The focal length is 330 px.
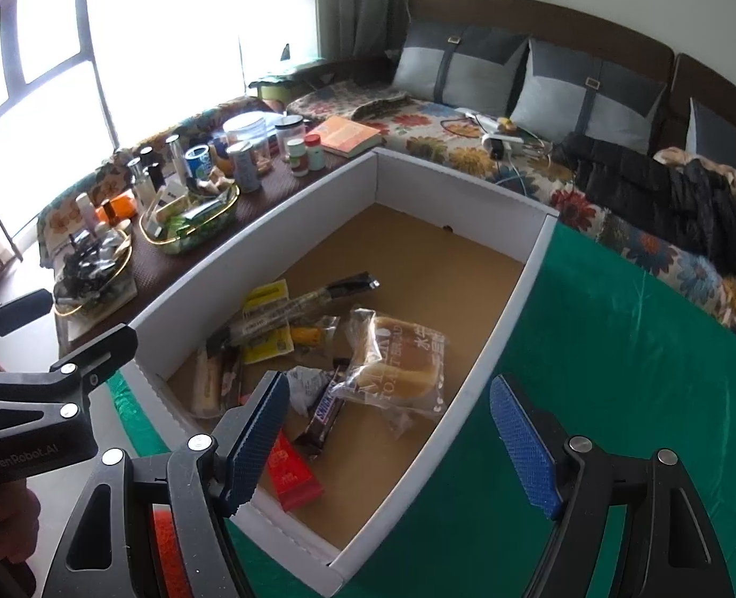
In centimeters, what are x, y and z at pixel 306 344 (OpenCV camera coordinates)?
(-7.1, 5.2, 37.1)

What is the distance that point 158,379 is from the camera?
0.33m

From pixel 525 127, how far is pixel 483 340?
1.05m

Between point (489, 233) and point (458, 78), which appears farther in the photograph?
point (458, 78)

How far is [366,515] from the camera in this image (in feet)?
0.86

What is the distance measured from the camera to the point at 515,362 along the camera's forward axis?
0.36 metres

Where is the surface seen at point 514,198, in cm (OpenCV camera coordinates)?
(20.3, -14.0, 41.2)

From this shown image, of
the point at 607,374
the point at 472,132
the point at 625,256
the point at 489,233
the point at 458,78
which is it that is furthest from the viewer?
the point at 458,78

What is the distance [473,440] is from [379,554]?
147 millimetres

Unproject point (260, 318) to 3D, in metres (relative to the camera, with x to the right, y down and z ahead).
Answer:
(-0.127, 0.023, 0.376)

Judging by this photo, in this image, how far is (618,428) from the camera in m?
0.28

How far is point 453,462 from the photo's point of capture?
11.32 inches

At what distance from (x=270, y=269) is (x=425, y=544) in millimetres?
386

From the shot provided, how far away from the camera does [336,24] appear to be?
1.24 metres

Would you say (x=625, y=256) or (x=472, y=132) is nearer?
(x=625, y=256)

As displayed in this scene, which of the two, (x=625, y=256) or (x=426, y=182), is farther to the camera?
(x=625, y=256)

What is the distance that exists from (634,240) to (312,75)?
56.05 inches

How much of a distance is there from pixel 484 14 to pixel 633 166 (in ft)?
3.15

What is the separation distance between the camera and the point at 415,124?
3.417 feet

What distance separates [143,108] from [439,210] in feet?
9.44

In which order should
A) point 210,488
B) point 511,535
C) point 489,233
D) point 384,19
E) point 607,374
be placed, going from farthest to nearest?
point 384,19 → point 489,233 → point 607,374 → point 511,535 → point 210,488

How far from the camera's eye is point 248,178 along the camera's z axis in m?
0.74

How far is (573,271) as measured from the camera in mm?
448
